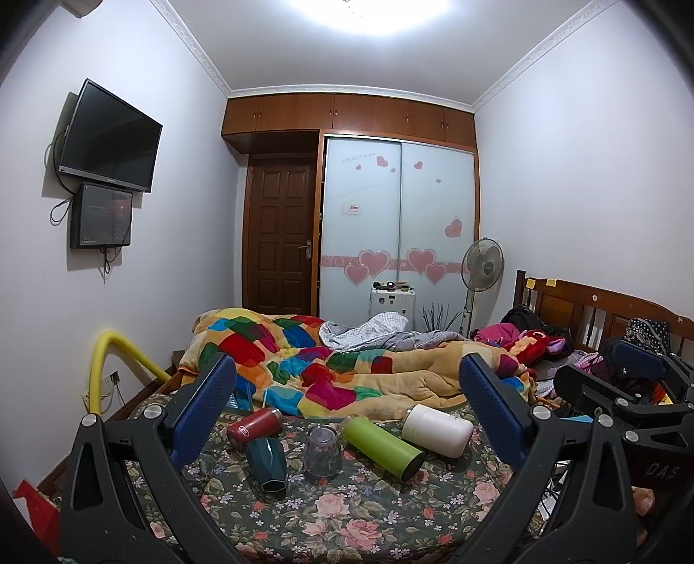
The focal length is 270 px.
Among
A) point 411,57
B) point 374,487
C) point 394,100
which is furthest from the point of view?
point 394,100

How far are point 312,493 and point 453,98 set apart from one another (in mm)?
3006

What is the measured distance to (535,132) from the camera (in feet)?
4.316

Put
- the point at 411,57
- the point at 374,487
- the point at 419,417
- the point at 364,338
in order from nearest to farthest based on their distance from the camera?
1. the point at 374,487
2. the point at 419,417
3. the point at 364,338
4. the point at 411,57

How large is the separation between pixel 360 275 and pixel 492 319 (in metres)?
1.252

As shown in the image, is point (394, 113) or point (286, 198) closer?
point (394, 113)

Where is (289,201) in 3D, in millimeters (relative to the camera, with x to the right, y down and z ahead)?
(-657, -886, 2874)

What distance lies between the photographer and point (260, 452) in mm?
363

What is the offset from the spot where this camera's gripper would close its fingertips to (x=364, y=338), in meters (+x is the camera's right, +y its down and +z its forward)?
(0.079, 0.235, 1.083)

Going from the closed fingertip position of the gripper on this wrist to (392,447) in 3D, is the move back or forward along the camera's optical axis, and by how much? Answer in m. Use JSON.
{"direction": "forward", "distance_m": 0.268}

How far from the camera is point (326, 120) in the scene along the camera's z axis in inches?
85.38

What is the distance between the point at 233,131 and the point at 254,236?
121.8 cm

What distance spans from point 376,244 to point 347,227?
30.4 cm

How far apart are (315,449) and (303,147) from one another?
2.846 m

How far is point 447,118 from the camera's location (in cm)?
219.1

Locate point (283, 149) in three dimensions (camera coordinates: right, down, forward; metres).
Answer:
(-0.708, -1.445, 2.646)

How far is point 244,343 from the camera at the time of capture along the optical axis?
928 millimetres

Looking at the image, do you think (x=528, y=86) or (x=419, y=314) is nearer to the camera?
(x=528, y=86)

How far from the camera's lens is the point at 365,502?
1.067 ft

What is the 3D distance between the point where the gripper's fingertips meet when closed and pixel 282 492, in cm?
40.1

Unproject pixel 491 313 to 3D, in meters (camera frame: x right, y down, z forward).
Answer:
(1.264, 0.293, 2.095)

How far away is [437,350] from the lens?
2.995 feet

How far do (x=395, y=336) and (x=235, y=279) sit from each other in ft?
7.937

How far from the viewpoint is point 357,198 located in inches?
91.08

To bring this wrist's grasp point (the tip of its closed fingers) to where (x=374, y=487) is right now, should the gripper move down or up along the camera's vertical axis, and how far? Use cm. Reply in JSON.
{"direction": "down", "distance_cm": 32.6}

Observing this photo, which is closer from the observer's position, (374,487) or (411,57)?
(374,487)

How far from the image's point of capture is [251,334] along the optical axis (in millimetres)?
1006
